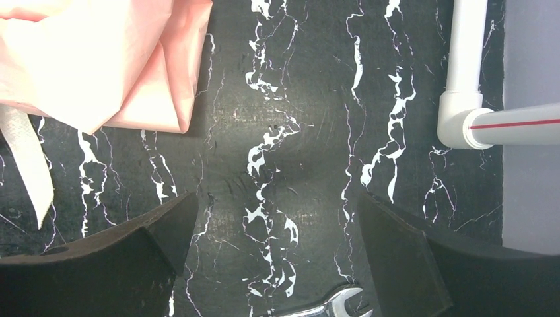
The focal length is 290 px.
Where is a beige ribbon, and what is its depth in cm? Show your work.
Pixel: (16, 128)
Edges: (18, 167), (44, 156)
Size in the image = sqrt((44 - 18)**2 + (167 - 156)**2) = 28 px
Physical size ~ 2.5 cm
Depth = focal length * physical size / size in the image = 290 * 2.5 / 28 = 25.9 cm
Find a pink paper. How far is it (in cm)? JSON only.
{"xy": [100, 56], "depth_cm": 18.5}
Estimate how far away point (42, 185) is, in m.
0.254
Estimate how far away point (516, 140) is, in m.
0.195
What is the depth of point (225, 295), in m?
0.274
